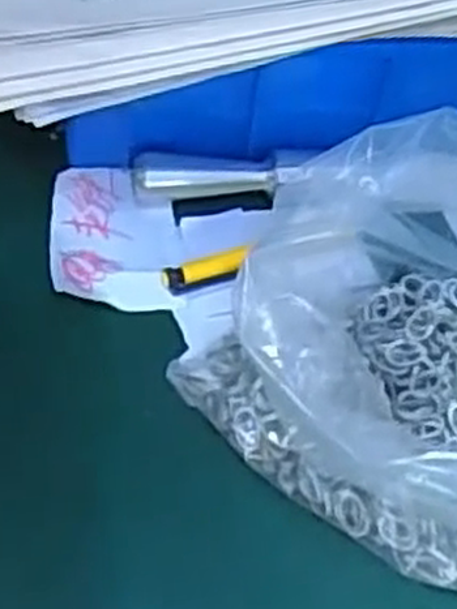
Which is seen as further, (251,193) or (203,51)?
(251,193)

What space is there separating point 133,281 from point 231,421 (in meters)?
0.076

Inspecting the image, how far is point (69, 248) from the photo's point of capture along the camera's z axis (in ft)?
1.341

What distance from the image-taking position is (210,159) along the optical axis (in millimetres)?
426

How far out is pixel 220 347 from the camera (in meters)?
0.388

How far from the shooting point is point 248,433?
1.196 ft

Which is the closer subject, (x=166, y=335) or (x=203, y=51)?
(x=203, y=51)

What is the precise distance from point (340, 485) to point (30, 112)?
0.168 metres

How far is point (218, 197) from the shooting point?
0.428 m

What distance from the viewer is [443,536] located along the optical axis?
1.127 feet

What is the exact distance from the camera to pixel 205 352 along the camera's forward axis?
1.274 ft

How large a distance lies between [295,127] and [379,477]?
0.157 m

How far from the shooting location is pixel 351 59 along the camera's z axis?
1.322ft

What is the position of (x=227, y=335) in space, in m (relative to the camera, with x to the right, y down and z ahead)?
(0.000, 0.012, 0.394)

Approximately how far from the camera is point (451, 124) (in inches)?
13.80

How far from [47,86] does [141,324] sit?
10.8 cm

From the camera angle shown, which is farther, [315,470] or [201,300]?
[201,300]

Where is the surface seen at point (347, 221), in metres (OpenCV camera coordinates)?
(0.046, -0.033, 0.382)

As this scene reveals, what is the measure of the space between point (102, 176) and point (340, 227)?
115mm

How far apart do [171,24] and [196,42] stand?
0.041 feet

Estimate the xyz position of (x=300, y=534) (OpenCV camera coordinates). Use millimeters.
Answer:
(25, 79, 357)
